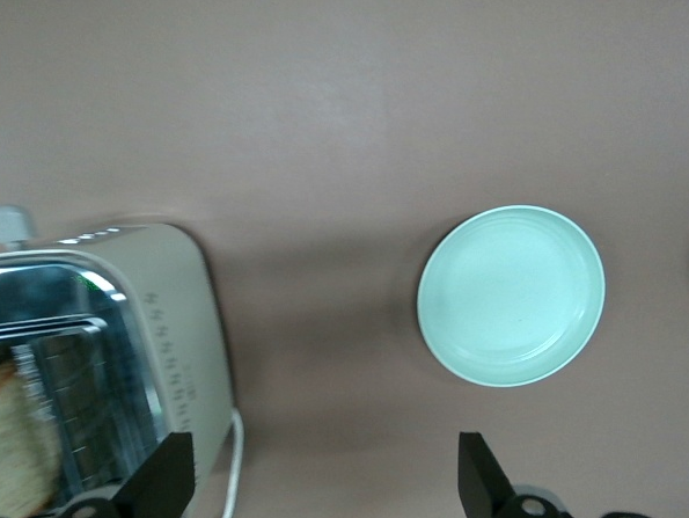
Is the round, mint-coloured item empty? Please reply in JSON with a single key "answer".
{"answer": "yes"}
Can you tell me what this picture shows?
A robot gripper's dark fingers reach in over a plain greyish-beige surface with an empty mint-green plate on the right and a cream toaster holding bread on the left.
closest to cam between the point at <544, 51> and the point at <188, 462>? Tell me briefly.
The nearer one is the point at <188, 462>.
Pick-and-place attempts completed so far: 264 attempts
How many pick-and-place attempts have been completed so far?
So far, 264 attempts have been completed.
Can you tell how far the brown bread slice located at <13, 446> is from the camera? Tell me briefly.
It's 12.2 inches away.
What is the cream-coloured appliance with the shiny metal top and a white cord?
A toaster
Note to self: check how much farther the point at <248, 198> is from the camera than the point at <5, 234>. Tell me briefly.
About 5.0 inches.
